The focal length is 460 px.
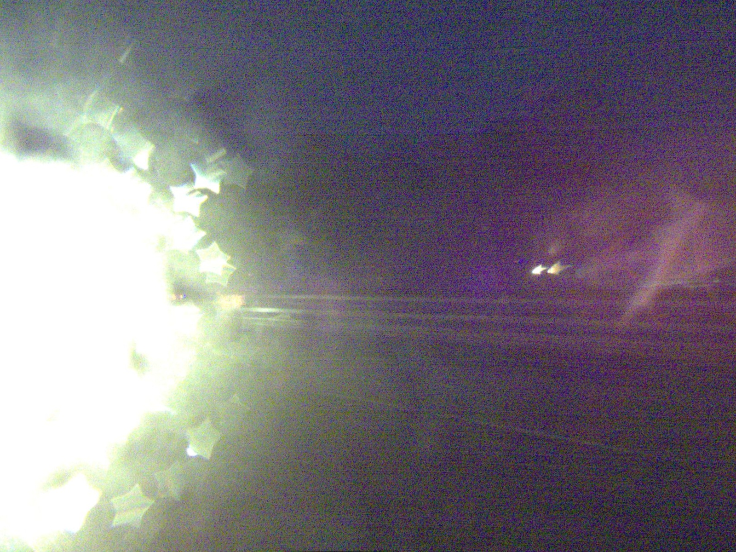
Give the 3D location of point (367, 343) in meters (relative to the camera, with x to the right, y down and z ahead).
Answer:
(-0.04, 1.91, 13.40)

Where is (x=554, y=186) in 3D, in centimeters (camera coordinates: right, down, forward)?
(1450, -676, 3674)

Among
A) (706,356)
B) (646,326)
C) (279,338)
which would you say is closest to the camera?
(706,356)

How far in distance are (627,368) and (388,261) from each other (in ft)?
106

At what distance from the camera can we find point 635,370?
9066mm

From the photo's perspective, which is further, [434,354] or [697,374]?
[434,354]

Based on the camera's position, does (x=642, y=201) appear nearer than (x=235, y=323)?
No

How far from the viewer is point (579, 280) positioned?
108ft

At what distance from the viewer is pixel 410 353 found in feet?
38.8

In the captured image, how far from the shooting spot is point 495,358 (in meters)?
10.7

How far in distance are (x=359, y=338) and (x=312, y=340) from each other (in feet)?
4.88

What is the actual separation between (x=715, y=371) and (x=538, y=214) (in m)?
28.8

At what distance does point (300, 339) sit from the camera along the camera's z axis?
576 inches

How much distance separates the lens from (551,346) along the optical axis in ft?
31.8

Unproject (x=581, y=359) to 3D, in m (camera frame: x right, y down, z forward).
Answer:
(4.47, 1.69, 9.90)

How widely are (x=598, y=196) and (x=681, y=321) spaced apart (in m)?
32.8

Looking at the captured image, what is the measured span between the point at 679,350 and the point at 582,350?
156 centimetres

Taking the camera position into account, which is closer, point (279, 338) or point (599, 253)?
point (279, 338)

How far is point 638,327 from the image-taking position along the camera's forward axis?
902cm

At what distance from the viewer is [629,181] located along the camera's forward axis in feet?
112

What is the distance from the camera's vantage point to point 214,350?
1252cm

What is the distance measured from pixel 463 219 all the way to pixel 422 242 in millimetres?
7227

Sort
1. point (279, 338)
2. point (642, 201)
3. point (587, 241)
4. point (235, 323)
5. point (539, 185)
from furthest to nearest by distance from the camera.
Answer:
1. point (539, 185)
2. point (587, 241)
3. point (642, 201)
4. point (235, 323)
5. point (279, 338)
